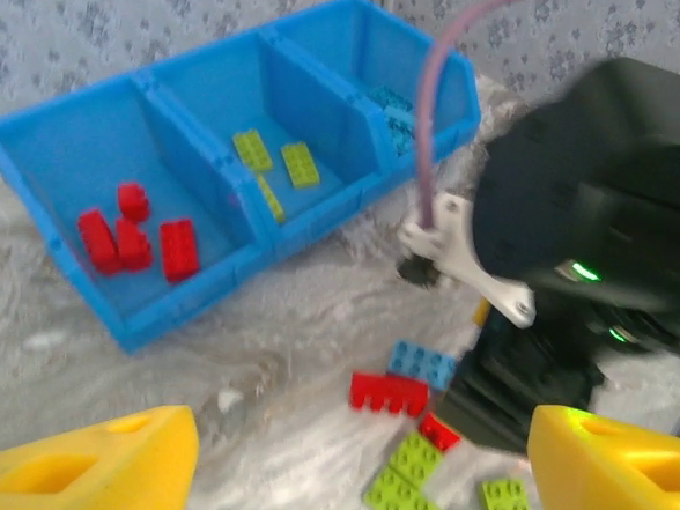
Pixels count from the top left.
Question: Is the gap between the camera and point (480, 492) smaller than 60 cm? Reply YES or NO.
Answer: YES.

Question: Does the camera see point (29, 315) from a shorter distance than point (637, 464)? Reply YES or NO.
Answer: NO.

Question: Okay, how far behind point (616, 352) does point (220, 488) sit?
Answer: 15.6 cm.

Question: What's the depth of point (538, 349) in this frame?
Answer: 22.1 cm.

Question: Estimate the distance between the camera and point (493, 297).
Answer: 22.4 cm.

